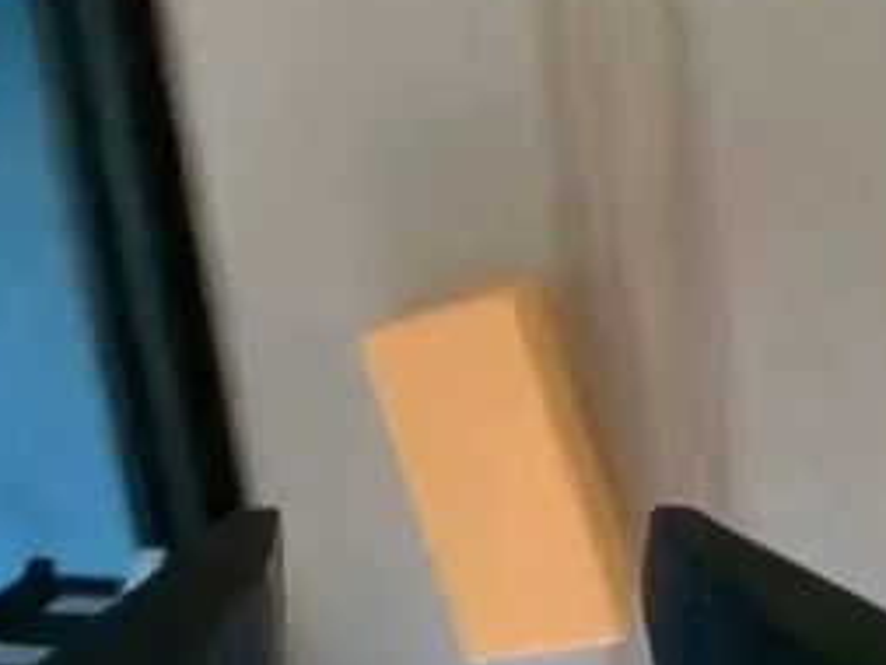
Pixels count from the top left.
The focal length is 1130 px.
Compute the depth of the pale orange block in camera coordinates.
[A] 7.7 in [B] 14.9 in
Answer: A
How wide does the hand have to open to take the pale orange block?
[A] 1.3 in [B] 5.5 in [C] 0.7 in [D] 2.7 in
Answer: A
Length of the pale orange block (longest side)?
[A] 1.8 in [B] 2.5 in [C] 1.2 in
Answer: B
